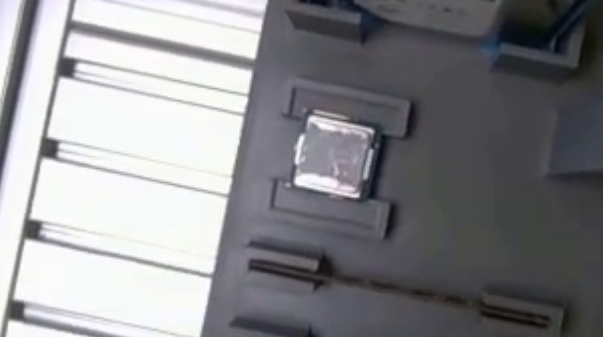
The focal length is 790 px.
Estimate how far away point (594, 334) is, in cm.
36.9
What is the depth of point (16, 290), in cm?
37.4
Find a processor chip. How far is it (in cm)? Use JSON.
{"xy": [336, 148], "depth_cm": 35.6}
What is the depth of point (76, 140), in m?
0.37
